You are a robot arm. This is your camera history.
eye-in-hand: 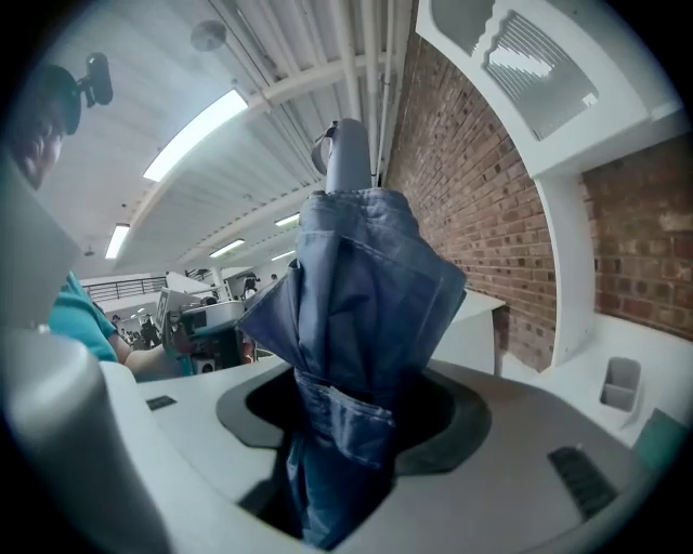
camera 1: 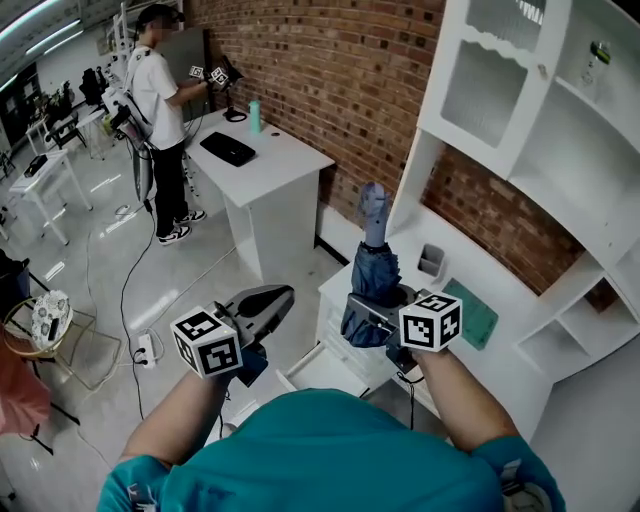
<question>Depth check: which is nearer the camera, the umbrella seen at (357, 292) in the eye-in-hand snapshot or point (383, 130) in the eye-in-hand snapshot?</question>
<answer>The umbrella seen at (357, 292) in the eye-in-hand snapshot</answer>
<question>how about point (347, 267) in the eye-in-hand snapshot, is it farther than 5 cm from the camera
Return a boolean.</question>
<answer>True</answer>
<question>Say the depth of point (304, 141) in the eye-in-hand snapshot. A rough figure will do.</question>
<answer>About 173 cm</answer>
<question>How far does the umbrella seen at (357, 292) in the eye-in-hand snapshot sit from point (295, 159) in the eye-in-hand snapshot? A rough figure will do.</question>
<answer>About 274 cm</answer>
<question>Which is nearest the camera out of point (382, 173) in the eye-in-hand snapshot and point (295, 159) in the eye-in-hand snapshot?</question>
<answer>Point (295, 159) in the eye-in-hand snapshot</answer>
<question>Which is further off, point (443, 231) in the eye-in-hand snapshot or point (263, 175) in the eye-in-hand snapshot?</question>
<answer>Point (263, 175) in the eye-in-hand snapshot</answer>
